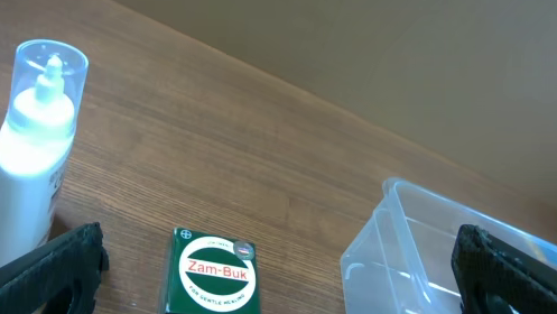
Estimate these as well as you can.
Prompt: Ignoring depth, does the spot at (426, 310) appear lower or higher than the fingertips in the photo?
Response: lower

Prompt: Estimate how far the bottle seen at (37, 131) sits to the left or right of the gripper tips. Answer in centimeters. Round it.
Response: left by 11 cm

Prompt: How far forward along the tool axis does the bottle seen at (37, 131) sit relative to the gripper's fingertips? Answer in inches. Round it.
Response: 3 in

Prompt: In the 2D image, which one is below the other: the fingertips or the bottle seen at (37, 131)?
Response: the fingertips

